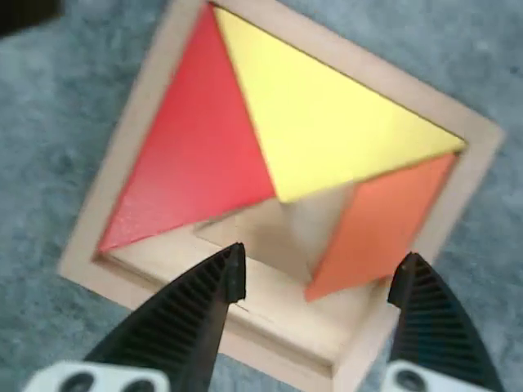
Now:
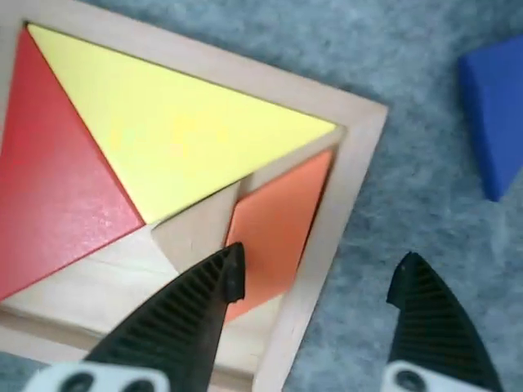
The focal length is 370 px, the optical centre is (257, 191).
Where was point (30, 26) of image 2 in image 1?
[216, 8]
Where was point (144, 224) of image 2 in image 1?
[275, 195]
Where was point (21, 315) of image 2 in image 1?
[131, 269]
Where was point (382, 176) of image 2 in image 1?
[484, 193]
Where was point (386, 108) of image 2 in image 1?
[503, 132]
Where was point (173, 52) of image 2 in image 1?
[335, 53]
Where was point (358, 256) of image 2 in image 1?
[451, 262]
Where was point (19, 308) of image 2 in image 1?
[129, 261]
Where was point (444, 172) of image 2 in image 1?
out of view
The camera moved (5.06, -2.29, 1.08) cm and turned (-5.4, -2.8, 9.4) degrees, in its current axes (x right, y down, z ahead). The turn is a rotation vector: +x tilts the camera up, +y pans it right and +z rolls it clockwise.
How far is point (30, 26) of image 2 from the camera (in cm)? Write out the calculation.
In image 1: (216, 8)
Lens distortion: small
With the camera's turn undone = (216, 8) rotated by (5.4, 2.8, -9.4) degrees = (199, -28)
Shift in x = 199 − 30 = 169 px
Pixels from centre = 199 − 257 = -58 px
Depth = (focal length × move right − pixels from centre × move ahead) / shift = (370 × 5.06 − (-58) × 1.08) / 169 = (1872.2 − (-62.64)) / 169 = 1934.84 / 169 = 11.4 cm
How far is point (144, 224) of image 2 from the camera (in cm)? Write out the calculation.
In image 1: (275, 195)
Lens distortion: small
With the camera's turn undone = (275, 195) rotated by (5.4, 2.8, -9.4) degrees = (291, 156)
Shift in x = 291 − 144 = 147 px
Pixels from centre = 291 − 257 = 34 px
Depth = (focal length × move right − pixels from centre × move ahead) / shift = (370 × 5.06 − 34 × 1.08) / 147 = (1872.2 − 36.72) / 147 = 1835.48 / 147 = 12.5 cm
